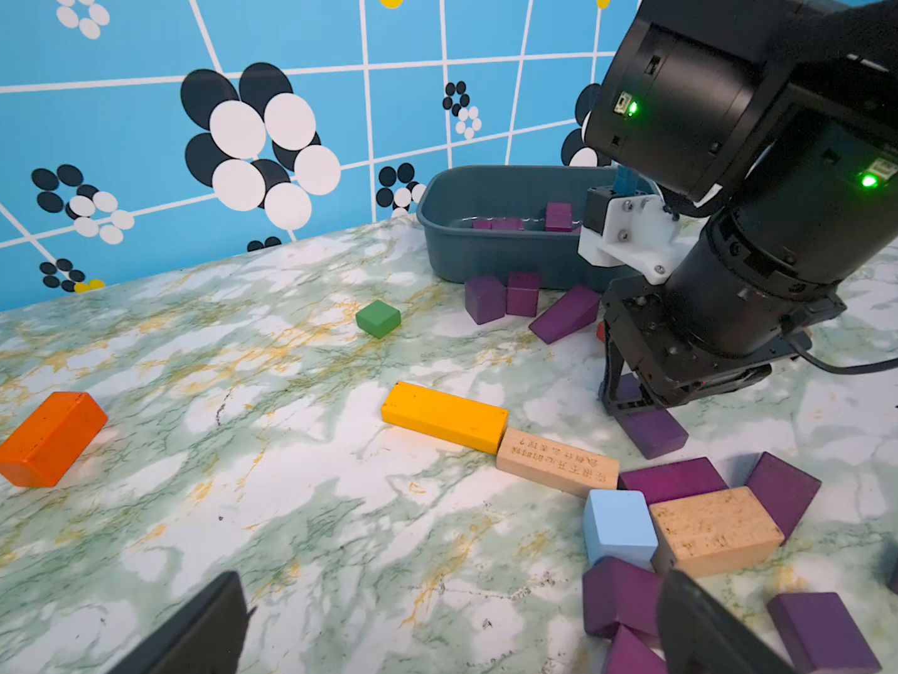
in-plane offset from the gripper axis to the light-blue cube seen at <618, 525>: 0.095 m to the right, then 0.092 m down
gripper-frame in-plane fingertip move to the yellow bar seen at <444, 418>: 0.002 m to the right, then 0.089 m down
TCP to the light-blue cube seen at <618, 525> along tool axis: 0.101 m
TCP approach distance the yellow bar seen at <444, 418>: 0.190 m
